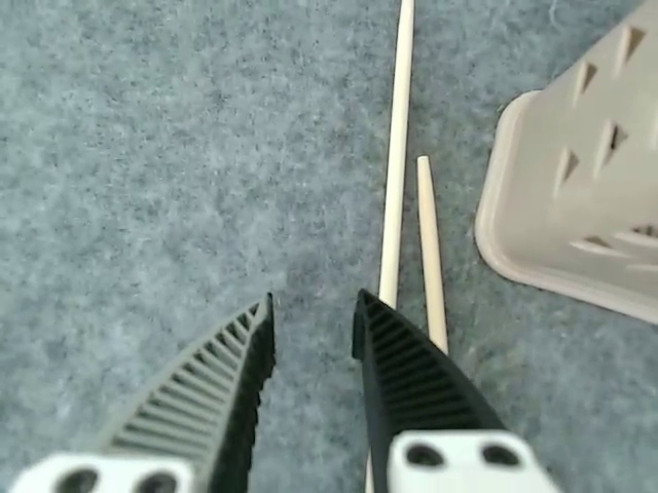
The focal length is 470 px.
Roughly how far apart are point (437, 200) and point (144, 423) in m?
0.125

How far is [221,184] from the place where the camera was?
16.3 centimetres

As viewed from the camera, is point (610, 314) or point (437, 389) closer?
point (437, 389)

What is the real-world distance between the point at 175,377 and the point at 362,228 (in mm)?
89

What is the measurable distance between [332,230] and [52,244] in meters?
0.095

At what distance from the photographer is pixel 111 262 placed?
15.8cm

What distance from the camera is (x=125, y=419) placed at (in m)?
0.086

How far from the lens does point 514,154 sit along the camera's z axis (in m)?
0.171

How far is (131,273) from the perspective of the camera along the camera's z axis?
15.7cm

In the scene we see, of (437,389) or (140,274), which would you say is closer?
(437,389)

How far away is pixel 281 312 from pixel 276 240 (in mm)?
25

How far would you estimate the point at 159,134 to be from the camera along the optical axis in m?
0.164

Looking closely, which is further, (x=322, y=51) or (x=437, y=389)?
(x=322, y=51)

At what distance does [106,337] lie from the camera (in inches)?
6.07

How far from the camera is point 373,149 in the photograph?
0.560ft

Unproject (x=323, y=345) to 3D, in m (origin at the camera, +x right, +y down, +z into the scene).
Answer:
(0.001, 0.035, 0.159)

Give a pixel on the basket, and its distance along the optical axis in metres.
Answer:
(576, 185), 0.125 metres

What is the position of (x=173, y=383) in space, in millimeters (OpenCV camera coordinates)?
(-30, 28, 94)
